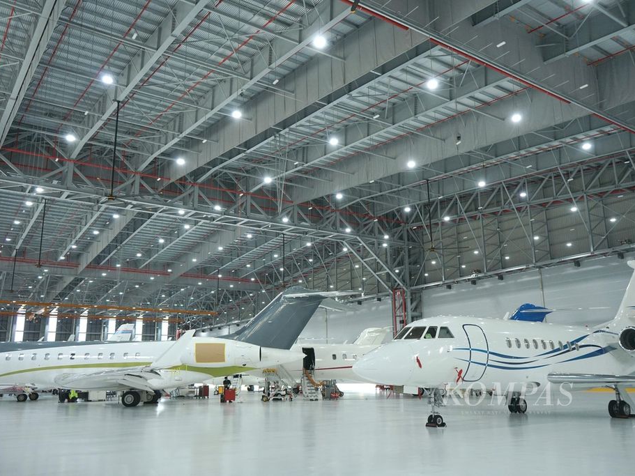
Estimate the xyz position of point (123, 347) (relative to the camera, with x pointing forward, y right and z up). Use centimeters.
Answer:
(2568, -965, -544)

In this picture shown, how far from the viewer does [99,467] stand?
7631mm

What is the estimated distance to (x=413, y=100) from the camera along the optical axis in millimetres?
21684

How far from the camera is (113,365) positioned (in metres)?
25.3

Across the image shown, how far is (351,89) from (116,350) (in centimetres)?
1698

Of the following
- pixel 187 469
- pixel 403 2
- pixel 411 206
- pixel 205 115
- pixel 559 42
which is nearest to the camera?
pixel 187 469

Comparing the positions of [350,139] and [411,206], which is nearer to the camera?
[350,139]

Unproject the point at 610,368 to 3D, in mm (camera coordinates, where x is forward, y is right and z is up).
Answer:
(16896, 9828, -4365)

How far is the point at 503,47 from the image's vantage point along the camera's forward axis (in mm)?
16322

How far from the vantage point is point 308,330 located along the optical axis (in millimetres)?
50695

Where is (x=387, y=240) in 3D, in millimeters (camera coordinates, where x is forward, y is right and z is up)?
(36665, 5017, -150)

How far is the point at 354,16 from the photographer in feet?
54.8

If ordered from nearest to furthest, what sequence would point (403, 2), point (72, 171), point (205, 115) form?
point (403, 2), point (205, 115), point (72, 171)

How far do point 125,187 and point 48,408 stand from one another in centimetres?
1100

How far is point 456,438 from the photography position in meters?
10.4

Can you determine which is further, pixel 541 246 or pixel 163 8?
pixel 541 246

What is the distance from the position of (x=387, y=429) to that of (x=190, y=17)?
12.3 meters

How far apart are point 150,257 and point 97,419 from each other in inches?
1114

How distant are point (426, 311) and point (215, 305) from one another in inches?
1172

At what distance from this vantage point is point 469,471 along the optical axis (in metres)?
6.96

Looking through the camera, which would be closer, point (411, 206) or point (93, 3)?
point (93, 3)

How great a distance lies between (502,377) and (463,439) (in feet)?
15.5

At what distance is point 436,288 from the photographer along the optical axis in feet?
123
